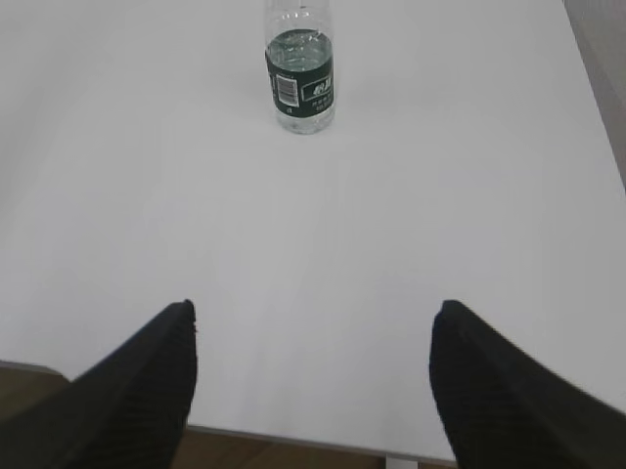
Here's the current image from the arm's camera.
<question>Compute the up-down displacement of the bottle at 298,24 from the gripper's pointing axis in the gripper's own frame.
A. 5 centimeters down B. 5 centimeters up</question>
<answer>B. 5 centimeters up</answer>
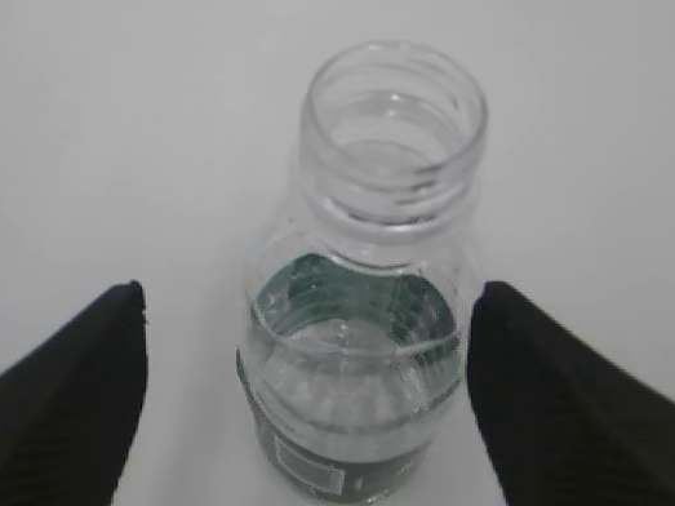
<question>Compute the up-down displacement of the bottle at 331,422 from the gripper's pointing axis in the gripper's own frame.
A. 5 centimeters up B. 5 centimeters down</question>
<answer>B. 5 centimeters down</answer>
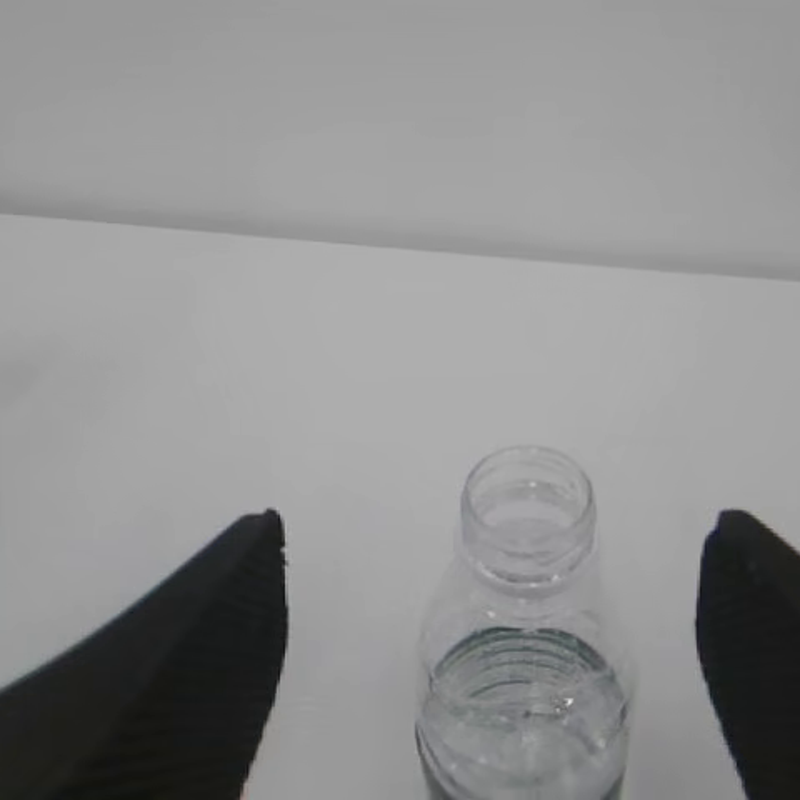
<question>Compute the up-down displacement of the bottle at 524,659 from the gripper's pointing axis in the gripper's own frame.
A. 7 centimeters down B. 7 centimeters up</question>
<answer>A. 7 centimeters down</answer>
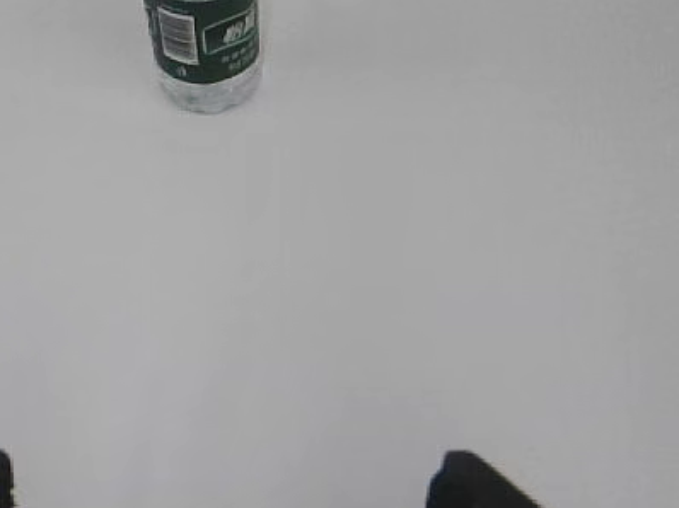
<question>Compute the up-down displacement of the dark green label at 205,38 from the gripper's pointing axis in the gripper's own frame.</question>
<answer>2 centimeters up</answer>
